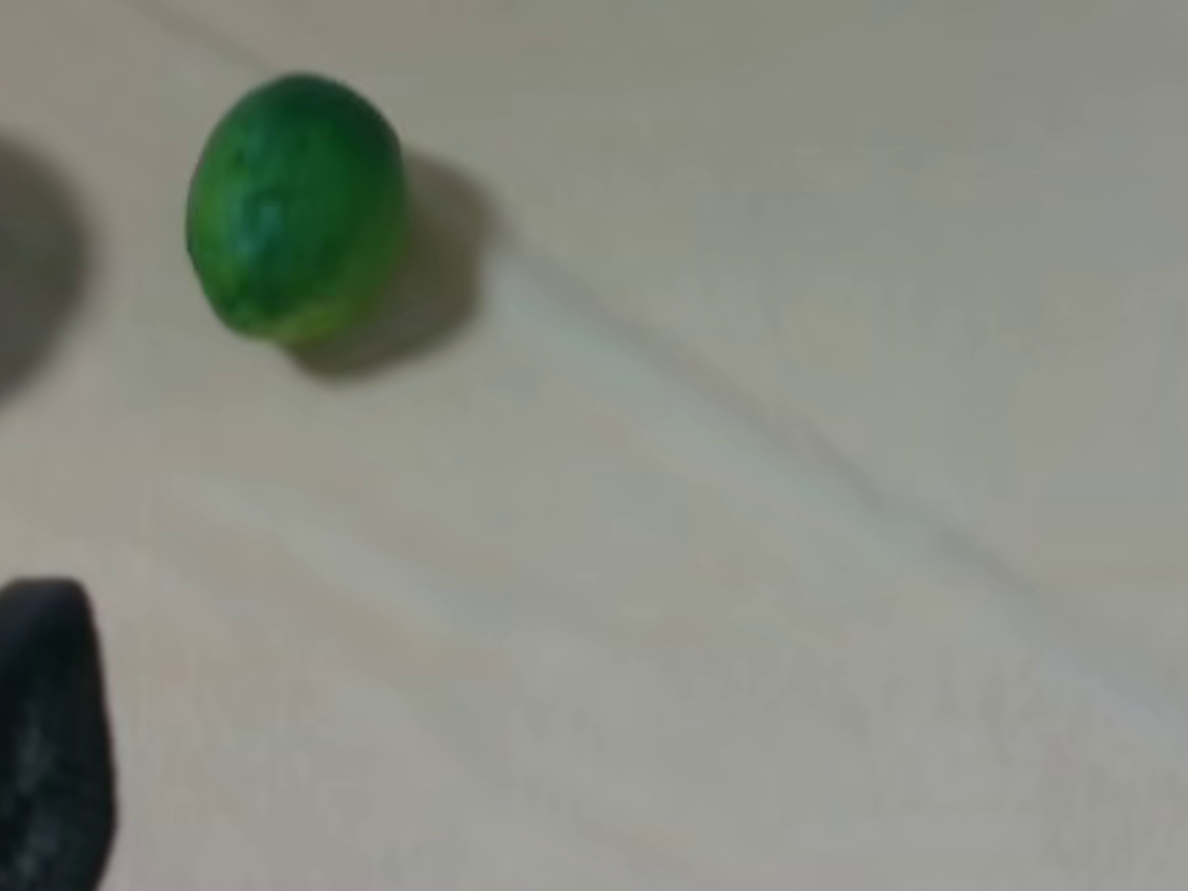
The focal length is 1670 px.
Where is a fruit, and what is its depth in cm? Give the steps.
Position in the image: (299, 183)
Edge pixels: (296, 75), (296, 343)
Size in pixels = 343 − 75 = 268 px
True size ≈ 7.9 cm
Depth = focal length × true size / size in pixels = 1670 × 7.9 / 268 = 49.2 cm
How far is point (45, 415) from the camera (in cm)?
50.6
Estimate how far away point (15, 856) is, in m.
0.106
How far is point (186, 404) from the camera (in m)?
0.511
